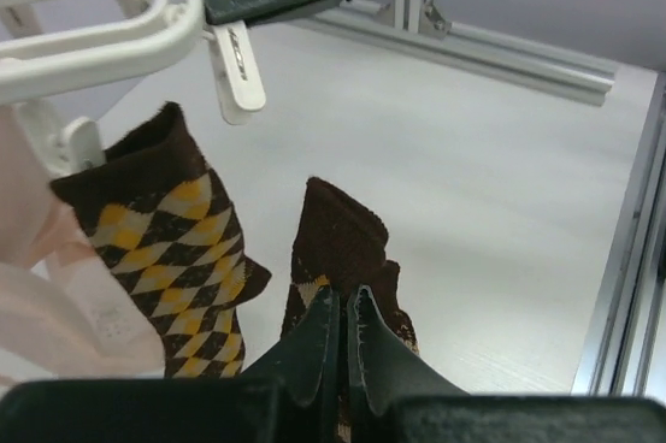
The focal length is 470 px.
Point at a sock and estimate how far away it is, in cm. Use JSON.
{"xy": [154, 210], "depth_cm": 21.9}
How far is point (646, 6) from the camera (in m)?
0.685
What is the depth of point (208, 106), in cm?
69.5
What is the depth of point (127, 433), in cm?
3.2
